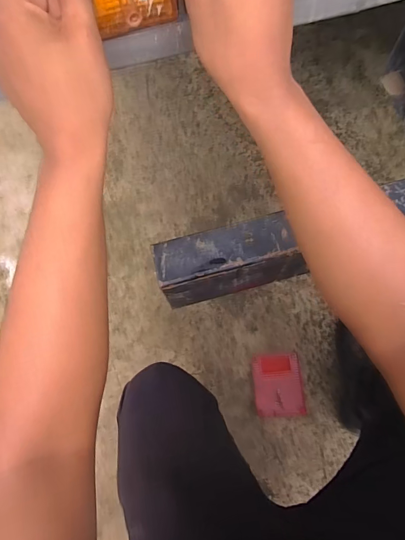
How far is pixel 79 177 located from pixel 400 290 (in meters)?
0.263

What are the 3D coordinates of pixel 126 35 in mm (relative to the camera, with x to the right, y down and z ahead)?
(-68, -208, 308)

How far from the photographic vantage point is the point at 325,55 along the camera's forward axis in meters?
1.194

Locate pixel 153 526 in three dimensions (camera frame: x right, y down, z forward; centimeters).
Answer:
(-6.5, 33.8, 45.7)

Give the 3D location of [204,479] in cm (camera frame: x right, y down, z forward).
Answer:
(0.3, 29.0, 48.0)

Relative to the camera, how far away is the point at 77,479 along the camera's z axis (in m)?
0.266

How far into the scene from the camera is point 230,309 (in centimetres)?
91.8

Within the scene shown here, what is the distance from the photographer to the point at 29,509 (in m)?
0.236

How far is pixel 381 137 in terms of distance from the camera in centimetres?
105.7

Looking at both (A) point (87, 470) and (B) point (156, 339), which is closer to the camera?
(A) point (87, 470)

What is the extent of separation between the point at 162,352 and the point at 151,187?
1.582 ft

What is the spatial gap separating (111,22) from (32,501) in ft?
1.210

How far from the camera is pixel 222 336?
0.900 metres

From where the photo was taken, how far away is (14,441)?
9.70 inches

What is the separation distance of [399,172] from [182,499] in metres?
1.005

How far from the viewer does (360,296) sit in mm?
283

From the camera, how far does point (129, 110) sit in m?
1.130

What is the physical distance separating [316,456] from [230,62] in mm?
834

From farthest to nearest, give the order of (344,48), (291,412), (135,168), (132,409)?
1. (344,48)
2. (135,168)
3. (291,412)
4. (132,409)

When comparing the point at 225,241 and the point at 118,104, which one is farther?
the point at 118,104

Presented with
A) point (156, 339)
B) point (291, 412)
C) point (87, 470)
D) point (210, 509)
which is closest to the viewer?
point (87, 470)

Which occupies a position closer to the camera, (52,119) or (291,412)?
(52,119)

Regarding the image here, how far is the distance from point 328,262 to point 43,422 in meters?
0.256
